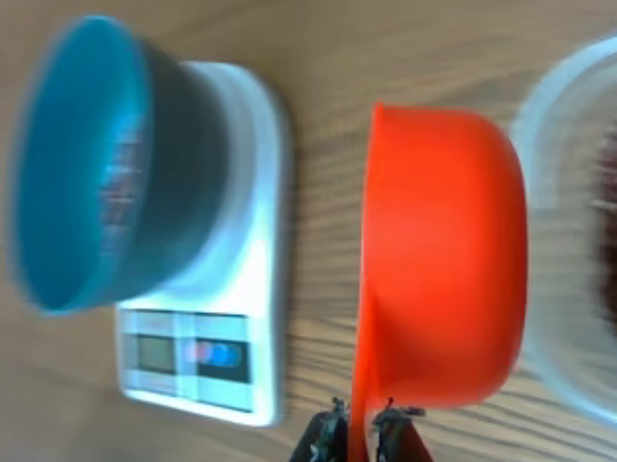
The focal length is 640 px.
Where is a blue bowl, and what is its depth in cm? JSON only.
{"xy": [118, 105], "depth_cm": 42.0}
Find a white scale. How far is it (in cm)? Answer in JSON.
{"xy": [201, 327], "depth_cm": 39.1}
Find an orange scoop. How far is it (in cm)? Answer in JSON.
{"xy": [443, 305], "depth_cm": 10.1}
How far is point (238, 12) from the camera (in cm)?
44.8
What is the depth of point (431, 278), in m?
0.10
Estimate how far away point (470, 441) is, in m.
0.28
